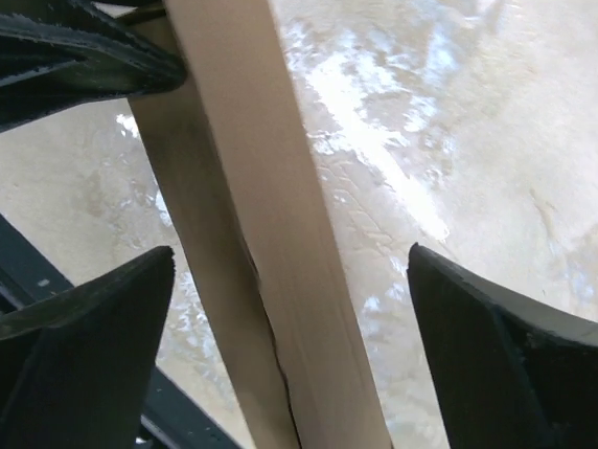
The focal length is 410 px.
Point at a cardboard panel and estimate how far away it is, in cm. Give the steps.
Pixel: (265, 209)
Edges: (175, 225), (320, 184)
Size in the image = sqrt((320 - 175)^2 + (225 - 184)^2) = 151 px
Physical size ≈ 5.1 cm
Depth = focal length * physical size / size in the image = 410 * 5.1 / 151 = 13.8 cm
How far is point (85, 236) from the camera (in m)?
0.231
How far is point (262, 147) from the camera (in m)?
0.135
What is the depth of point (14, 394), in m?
0.065
